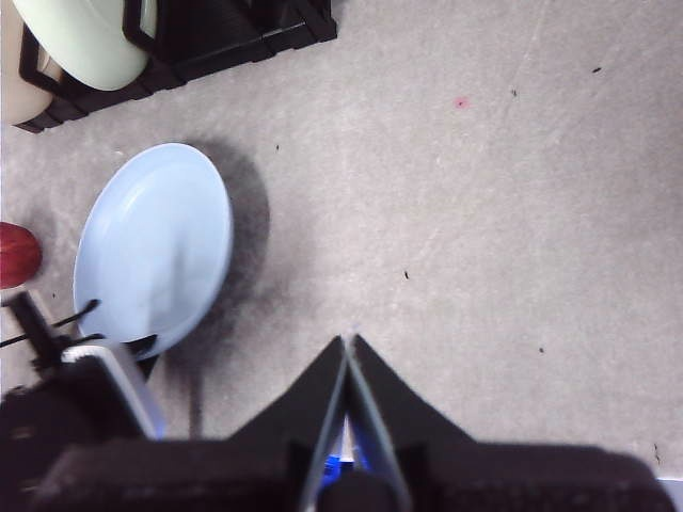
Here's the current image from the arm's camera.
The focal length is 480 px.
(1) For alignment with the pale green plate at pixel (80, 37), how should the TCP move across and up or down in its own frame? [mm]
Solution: 204 mm left, 94 mm up
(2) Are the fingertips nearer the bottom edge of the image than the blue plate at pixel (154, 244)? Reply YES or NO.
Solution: YES
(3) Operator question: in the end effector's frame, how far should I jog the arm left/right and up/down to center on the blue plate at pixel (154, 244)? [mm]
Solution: 186 mm left, 86 mm down
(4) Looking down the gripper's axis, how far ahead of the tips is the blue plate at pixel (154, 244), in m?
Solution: 0.32 m
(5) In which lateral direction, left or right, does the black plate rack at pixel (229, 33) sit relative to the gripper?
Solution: Left
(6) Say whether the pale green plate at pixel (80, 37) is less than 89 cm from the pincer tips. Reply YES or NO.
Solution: YES
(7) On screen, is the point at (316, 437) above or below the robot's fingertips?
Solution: Below
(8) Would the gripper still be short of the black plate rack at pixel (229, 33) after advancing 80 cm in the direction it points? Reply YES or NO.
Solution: NO
